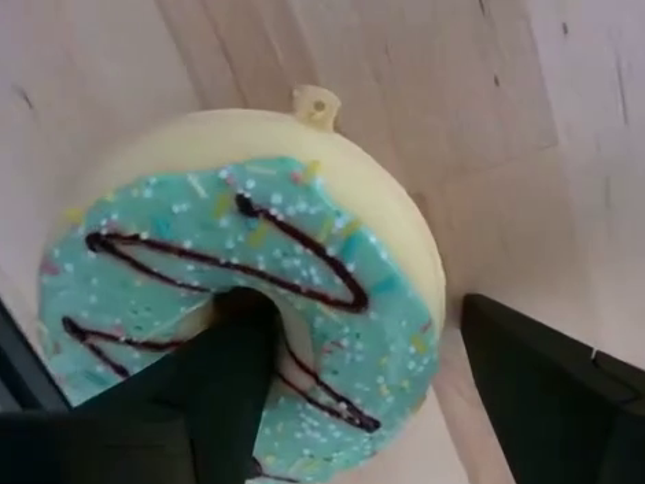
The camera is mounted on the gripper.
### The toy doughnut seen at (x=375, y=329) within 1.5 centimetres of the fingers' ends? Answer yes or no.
No.

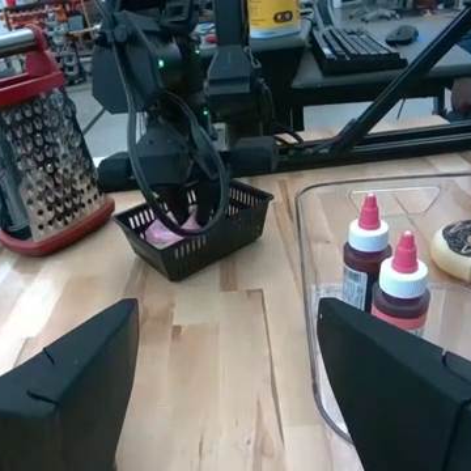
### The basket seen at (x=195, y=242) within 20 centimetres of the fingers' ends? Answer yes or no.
No.

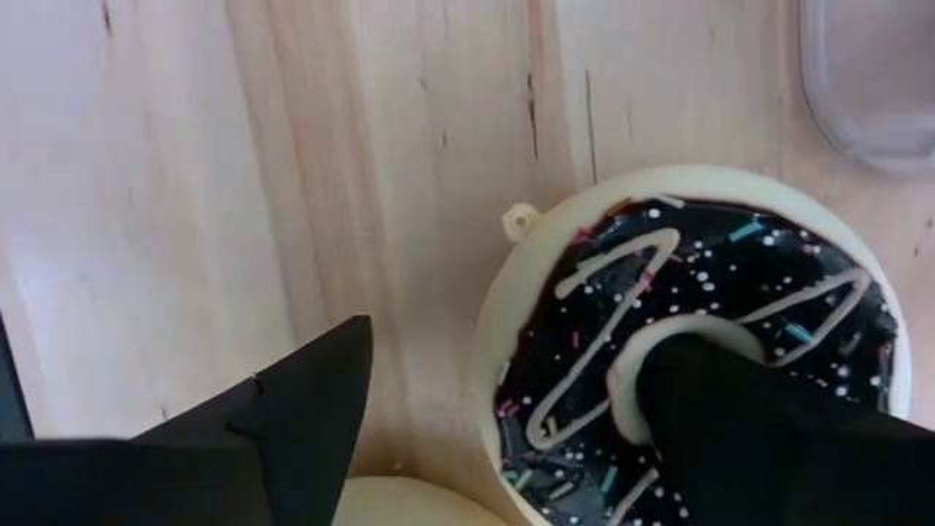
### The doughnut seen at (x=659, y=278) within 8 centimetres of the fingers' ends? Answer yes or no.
Yes.

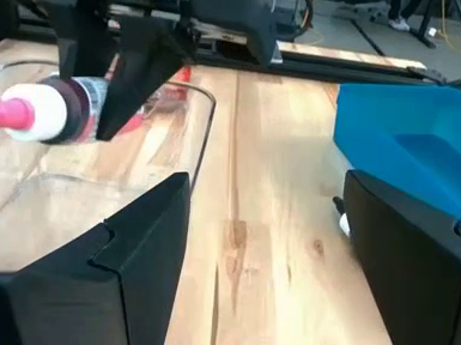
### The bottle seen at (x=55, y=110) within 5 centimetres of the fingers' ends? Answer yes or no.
No.

